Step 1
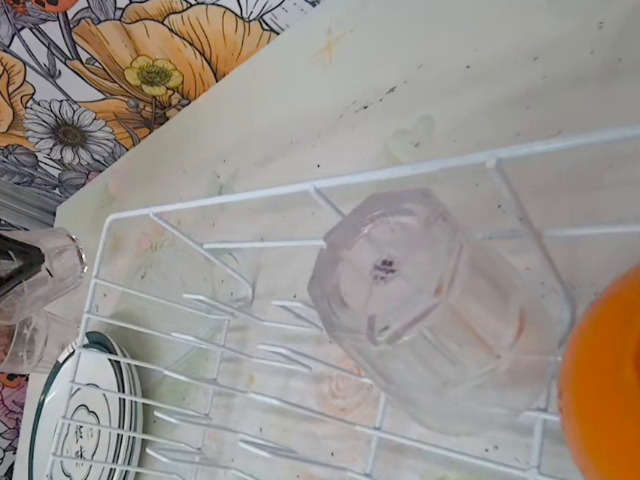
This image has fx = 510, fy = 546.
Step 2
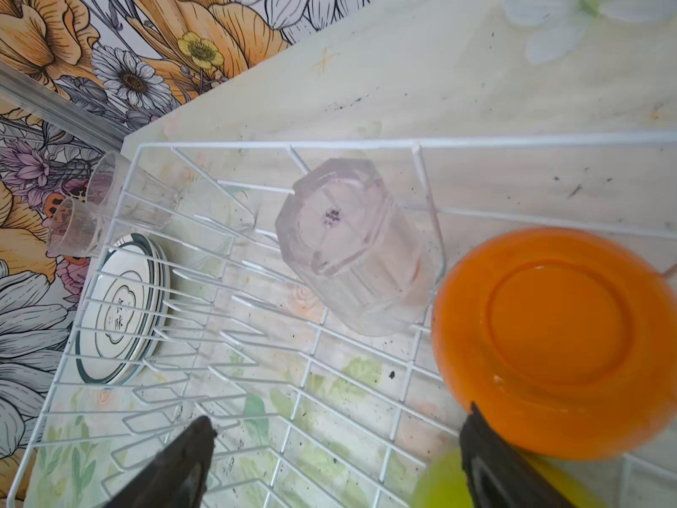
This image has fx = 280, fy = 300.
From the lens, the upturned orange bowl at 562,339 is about 11.6 cm away.
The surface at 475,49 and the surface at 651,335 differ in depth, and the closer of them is the surface at 651,335.
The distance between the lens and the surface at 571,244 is 13.0 cm.
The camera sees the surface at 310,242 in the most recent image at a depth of 15.1 cm.
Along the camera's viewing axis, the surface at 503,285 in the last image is 13.2 cm out.
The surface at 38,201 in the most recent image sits 54.9 cm from the camera.
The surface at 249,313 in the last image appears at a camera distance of 31.3 cm.
